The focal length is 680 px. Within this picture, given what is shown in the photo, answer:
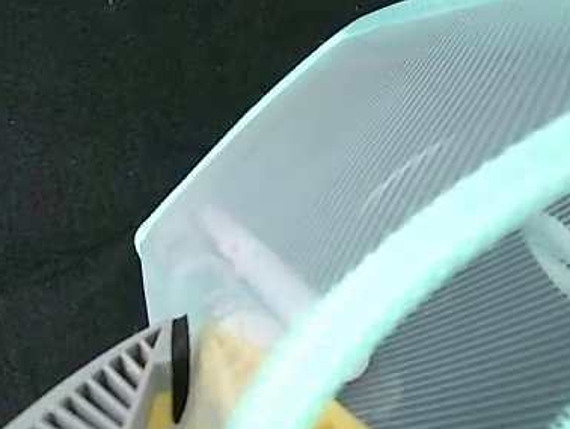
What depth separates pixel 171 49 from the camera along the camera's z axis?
24.8cm

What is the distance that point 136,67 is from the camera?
248 millimetres

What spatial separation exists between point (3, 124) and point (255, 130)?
0.09m

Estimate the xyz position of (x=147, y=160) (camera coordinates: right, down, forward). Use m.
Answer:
(-0.050, -0.019, 0.245)

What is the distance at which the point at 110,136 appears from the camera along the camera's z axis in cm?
24.6

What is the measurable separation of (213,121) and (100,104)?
1.66 inches

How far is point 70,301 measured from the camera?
241 mm

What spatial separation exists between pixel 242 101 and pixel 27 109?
0.260 ft

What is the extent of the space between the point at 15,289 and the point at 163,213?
61 millimetres

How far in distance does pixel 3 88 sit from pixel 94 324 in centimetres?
9.3

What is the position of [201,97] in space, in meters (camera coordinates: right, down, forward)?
(-0.030, -0.042, 0.247)

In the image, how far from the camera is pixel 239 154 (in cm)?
23.9

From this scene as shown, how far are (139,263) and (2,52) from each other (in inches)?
3.72

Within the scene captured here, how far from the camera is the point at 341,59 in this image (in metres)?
0.24

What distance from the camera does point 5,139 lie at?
0.25 m

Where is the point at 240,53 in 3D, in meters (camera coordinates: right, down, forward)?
(-0.016, -0.058, 0.248)

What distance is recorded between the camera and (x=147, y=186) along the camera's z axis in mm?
244

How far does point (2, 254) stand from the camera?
0.795 ft
